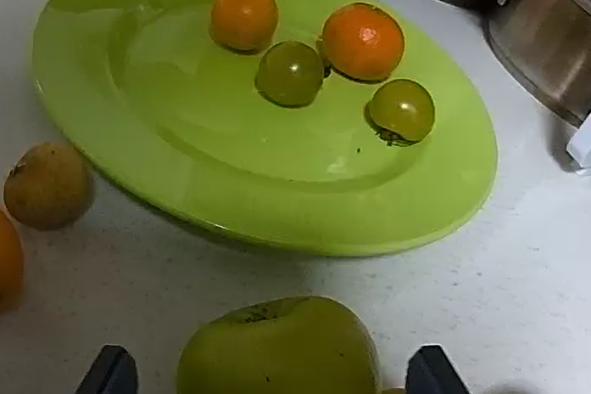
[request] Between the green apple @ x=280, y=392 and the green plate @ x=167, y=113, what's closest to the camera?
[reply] the green apple
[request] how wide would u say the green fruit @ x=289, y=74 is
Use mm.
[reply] approximately 28 mm
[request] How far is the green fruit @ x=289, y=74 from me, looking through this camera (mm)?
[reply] approximately 216 mm
